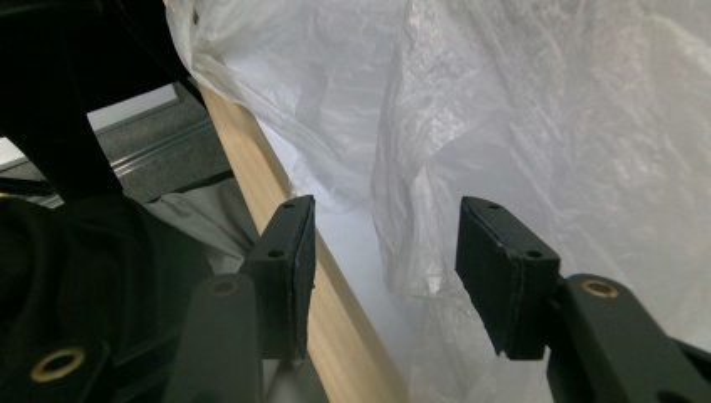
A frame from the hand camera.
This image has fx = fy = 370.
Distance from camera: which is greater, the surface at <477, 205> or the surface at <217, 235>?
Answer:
The surface at <217, 235> is the more distant one.
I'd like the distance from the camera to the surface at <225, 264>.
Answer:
I'd say 298mm.
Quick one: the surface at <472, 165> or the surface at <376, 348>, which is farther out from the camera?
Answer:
The surface at <472, 165>.
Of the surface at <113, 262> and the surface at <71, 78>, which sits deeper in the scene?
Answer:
Probably the surface at <71, 78>.
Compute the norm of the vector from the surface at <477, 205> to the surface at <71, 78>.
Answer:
Around 447mm, point to point.
